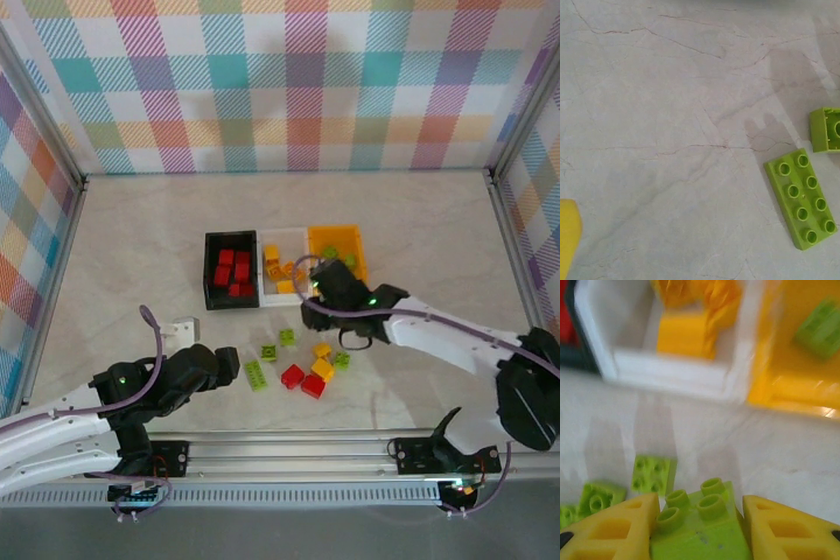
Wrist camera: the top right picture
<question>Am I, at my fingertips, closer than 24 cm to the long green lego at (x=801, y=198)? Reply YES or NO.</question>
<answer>YES</answer>
